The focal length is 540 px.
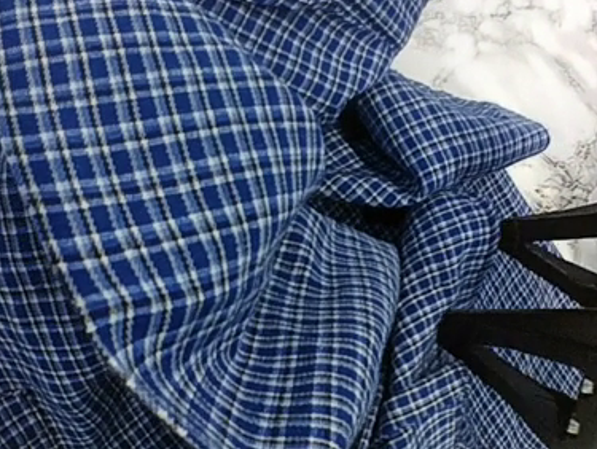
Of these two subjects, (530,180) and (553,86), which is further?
(553,86)

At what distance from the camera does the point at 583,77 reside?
1.321 ft

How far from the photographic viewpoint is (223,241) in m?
0.104

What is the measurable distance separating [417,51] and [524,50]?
0.386 ft

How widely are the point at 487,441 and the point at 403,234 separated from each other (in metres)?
0.107

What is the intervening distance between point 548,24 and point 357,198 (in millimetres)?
304

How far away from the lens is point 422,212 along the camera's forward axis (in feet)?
0.715

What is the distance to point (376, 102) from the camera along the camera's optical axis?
205mm

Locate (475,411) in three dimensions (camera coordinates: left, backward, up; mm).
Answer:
(-78, -220, -83)

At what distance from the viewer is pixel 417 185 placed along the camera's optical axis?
212mm

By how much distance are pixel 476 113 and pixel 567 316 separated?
0.110 m

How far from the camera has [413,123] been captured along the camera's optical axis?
0.205m

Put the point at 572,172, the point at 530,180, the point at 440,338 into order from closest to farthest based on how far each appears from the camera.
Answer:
1. the point at 440,338
2. the point at 530,180
3. the point at 572,172

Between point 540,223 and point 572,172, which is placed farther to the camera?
point 572,172

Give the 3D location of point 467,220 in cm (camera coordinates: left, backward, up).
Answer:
(-7.0, -21.7, 0.2)

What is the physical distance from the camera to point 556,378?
223 millimetres

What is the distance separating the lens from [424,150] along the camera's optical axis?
0.206 meters

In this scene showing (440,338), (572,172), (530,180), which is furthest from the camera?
(572,172)

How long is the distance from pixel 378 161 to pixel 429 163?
2.0 cm

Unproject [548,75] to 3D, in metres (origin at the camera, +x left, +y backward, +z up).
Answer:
(-0.192, -0.373, 0.115)

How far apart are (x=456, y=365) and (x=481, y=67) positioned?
0.215 m

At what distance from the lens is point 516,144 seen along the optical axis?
23.3cm

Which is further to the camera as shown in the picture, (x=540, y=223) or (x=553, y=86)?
(x=553, y=86)
